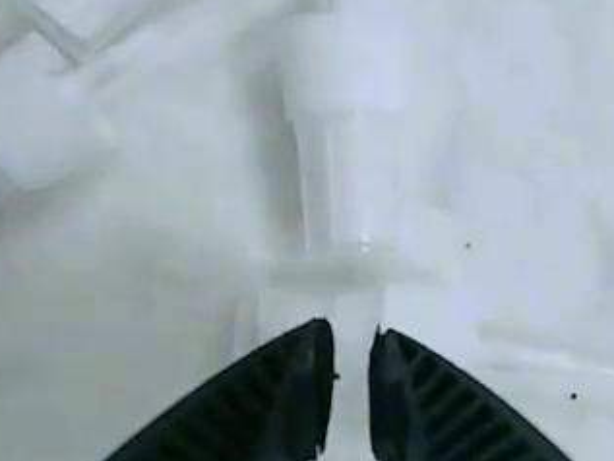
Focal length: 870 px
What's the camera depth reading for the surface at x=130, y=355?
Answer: The depth is 18.3 cm.
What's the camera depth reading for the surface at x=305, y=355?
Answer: The depth is 13.0 cm.
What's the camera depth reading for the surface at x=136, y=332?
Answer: The depth is 18.4 cm.
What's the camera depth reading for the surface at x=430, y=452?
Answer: The depth is 10.8 cm.
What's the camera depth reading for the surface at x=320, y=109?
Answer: The depth is 17.5 cm.
